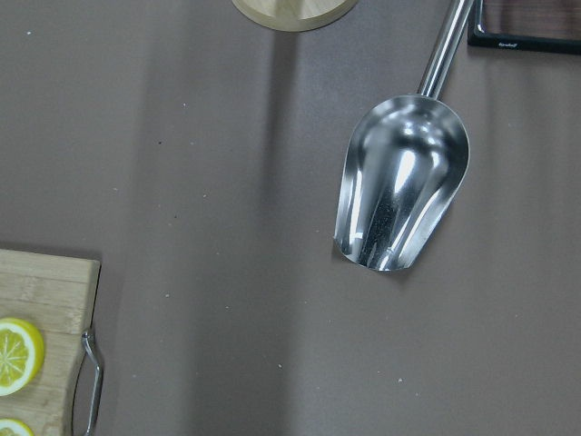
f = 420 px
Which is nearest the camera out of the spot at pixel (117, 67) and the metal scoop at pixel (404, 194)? the metal scoop at pixel (404, 194)
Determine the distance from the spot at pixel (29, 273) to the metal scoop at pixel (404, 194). 337 millimeters
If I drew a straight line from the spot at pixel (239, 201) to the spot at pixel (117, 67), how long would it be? 182 millimeters
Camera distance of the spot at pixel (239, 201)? 388 millimeters
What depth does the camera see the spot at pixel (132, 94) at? 408 millimeters
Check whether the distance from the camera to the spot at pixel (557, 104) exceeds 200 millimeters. yes
